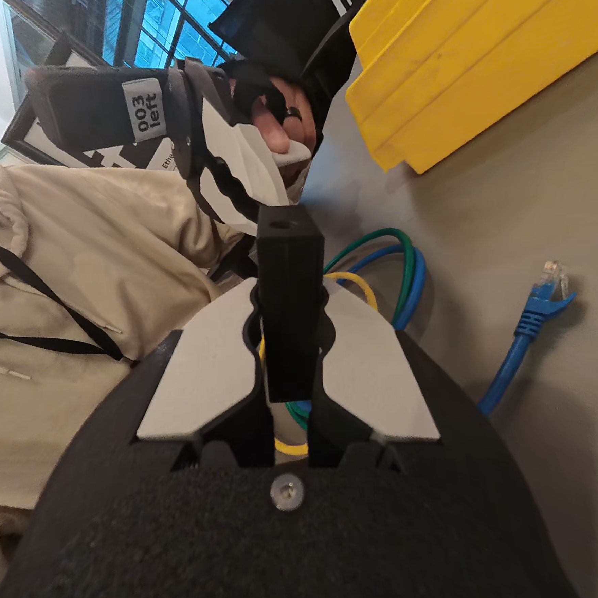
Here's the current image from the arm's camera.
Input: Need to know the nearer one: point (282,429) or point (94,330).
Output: point (282,429)
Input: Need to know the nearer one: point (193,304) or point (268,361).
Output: point (268,361)
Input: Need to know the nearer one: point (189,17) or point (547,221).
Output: point (547,221)
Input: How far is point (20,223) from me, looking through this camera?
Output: 321 mm
